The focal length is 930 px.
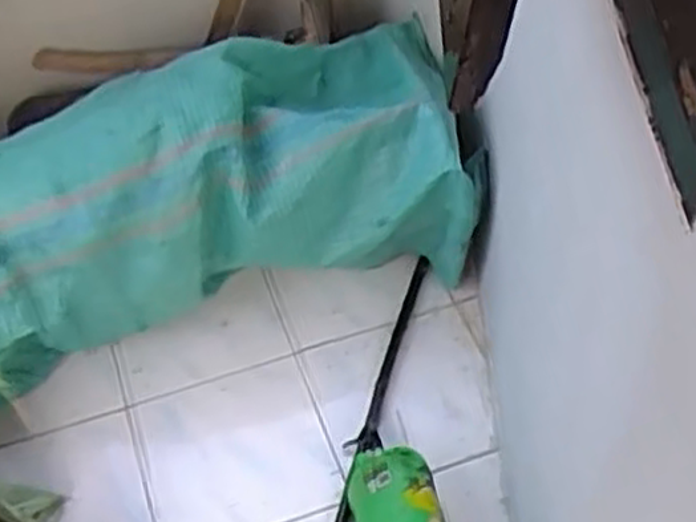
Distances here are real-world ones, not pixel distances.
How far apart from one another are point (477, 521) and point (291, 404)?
38.7 cm

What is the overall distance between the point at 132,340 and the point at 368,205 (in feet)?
1.487

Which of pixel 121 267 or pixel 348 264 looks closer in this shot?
pixel 121 267

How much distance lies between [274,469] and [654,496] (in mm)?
563

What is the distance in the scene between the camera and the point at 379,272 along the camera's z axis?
1695 mm

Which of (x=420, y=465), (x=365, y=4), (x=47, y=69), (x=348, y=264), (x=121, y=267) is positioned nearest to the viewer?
(x=420, y=465)

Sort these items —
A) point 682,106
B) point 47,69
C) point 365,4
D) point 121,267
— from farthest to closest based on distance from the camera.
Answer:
point 365,4, point 47,69, point 121,267, point 682,106

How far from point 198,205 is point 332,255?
260 millimetres

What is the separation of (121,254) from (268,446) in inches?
15.41

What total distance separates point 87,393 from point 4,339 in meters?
0.165

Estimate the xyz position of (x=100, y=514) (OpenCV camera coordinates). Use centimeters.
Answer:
(-37.7, 38.5, 138.2)

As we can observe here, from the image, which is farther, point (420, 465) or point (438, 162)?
point (438, 162)

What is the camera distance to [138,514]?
1.372 metres

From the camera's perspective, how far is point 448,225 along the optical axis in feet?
5.061

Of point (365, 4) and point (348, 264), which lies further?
point (365, 4)

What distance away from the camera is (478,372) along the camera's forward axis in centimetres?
156.9

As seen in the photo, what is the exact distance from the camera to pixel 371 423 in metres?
1.446

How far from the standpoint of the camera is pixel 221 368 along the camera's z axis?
1561 mm

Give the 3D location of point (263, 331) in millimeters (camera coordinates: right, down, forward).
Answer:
(-145, 121, 1596)

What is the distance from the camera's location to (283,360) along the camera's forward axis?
158.1cm

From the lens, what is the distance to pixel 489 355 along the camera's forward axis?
61.79 inches

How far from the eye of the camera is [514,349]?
1.547 meters

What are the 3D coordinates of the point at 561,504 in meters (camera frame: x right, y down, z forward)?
(0.302, 0.344, 1.310)
